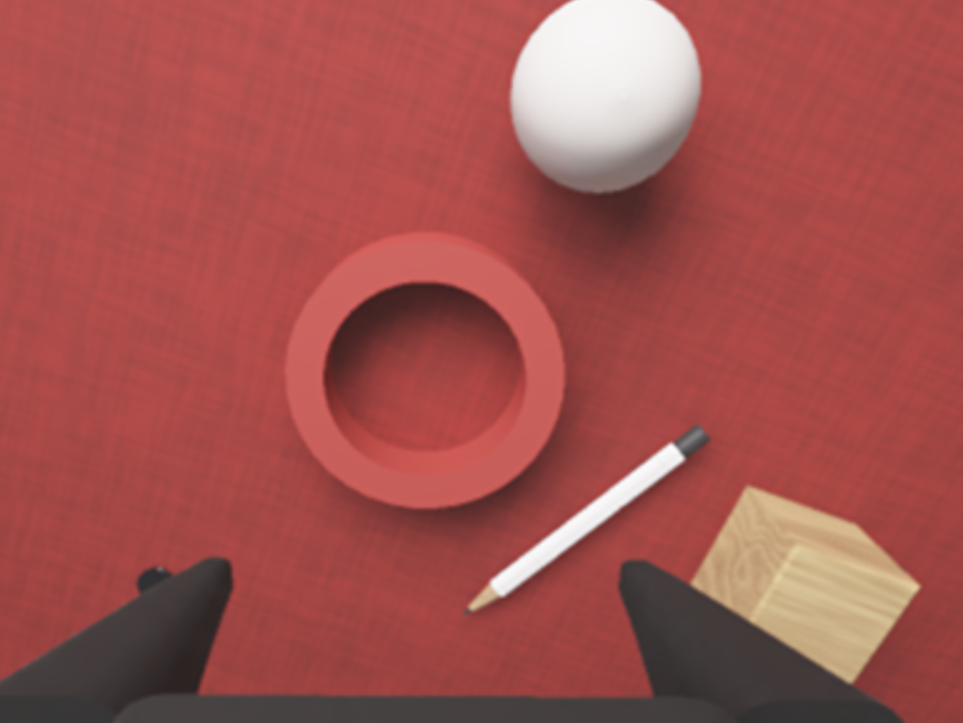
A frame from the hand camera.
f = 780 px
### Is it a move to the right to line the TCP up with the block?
yes

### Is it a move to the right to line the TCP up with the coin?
no

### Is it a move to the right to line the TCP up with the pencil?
yes

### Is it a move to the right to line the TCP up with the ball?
yes

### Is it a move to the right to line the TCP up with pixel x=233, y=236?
no

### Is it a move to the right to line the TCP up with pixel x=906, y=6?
yes

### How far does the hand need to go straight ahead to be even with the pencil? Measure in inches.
5.4 in

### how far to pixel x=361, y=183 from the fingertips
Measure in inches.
6.6 in

